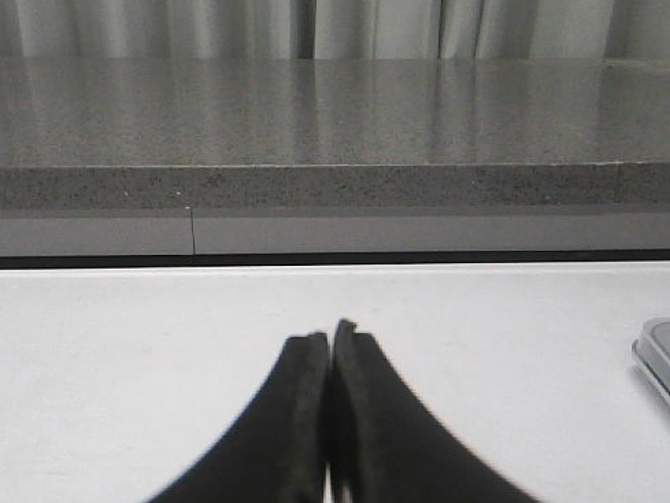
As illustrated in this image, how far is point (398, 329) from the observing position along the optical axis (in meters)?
0.517

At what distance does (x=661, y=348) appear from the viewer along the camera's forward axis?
0.430m

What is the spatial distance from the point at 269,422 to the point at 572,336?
1.506 ft

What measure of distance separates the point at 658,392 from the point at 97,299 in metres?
0.423

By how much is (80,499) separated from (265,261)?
11.70 inches

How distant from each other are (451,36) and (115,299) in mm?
771

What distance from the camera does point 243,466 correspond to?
7.8 centimetres

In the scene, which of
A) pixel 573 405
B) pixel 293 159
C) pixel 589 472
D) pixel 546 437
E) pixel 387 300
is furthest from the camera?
pixel 293 159

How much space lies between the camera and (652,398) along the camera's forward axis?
1.450ft

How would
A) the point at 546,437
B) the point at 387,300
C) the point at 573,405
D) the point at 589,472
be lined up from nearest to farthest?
the point at 589,472 < the point at 546,437 < the point at 573,405 < the point at 387,300

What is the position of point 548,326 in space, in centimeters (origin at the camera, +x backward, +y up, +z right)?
(-51.9, -5.7, 16.3)

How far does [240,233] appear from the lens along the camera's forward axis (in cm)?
60.9

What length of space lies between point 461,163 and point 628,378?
0.735 ft

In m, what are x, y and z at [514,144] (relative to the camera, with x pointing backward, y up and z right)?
(-0.640, 0.102, 0.171)

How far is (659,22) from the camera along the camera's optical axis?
1153 mm

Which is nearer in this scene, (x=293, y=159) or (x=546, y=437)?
(x=546, y=437)

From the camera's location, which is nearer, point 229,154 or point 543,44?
point 229,154

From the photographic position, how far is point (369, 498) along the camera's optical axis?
0.073 m

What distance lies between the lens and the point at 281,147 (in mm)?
629

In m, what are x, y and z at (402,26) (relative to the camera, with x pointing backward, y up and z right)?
(-1.093, 0.369, 0.110)

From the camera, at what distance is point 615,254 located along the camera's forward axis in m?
0.629

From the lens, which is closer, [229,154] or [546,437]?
[546,437]

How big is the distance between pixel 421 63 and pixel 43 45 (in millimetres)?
617
